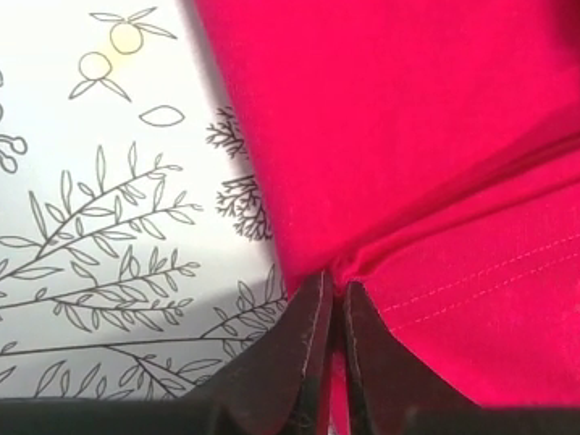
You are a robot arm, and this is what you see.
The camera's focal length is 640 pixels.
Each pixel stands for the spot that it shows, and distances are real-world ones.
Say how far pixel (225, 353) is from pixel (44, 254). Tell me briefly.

Just about 4.5 cm.

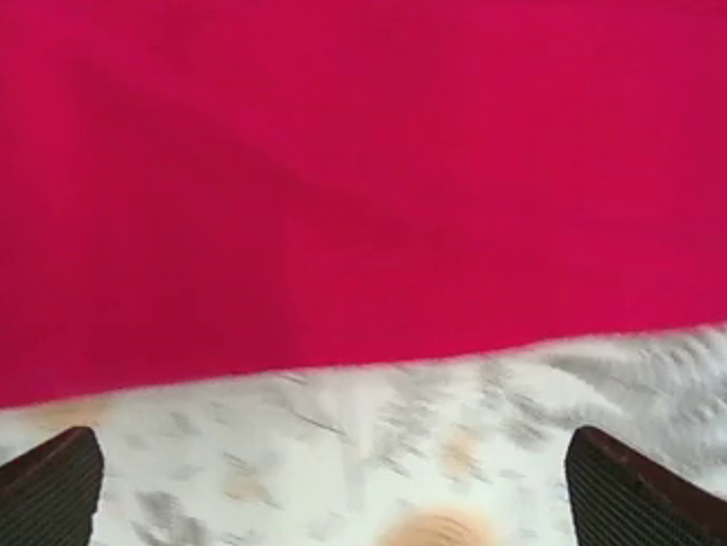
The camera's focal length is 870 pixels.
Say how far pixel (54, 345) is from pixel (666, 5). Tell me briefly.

Just about 23.0 cm.

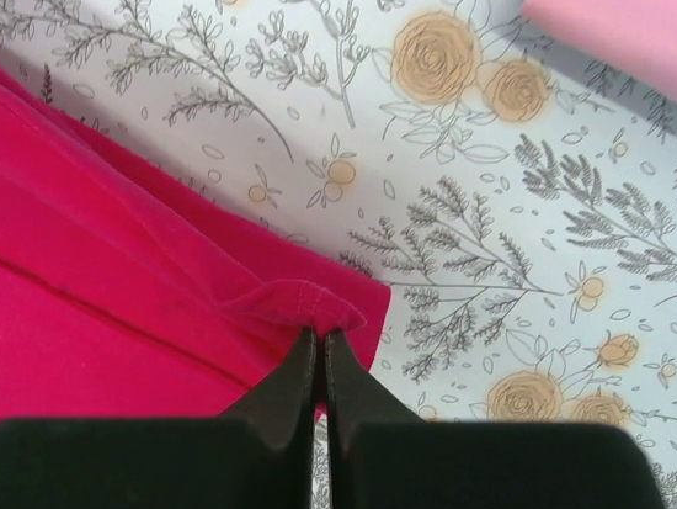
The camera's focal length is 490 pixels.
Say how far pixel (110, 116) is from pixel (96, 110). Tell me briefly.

Just about 0.7 cm.

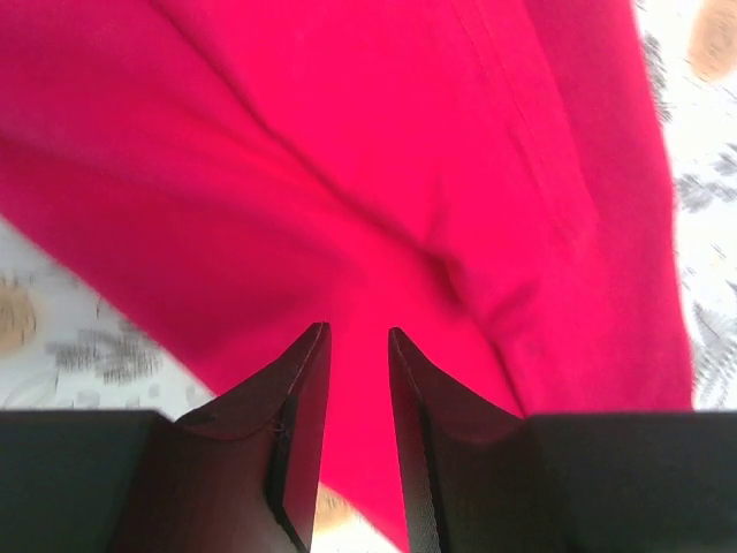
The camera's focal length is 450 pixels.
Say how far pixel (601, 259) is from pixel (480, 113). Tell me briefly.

Just about 10.0 cm.

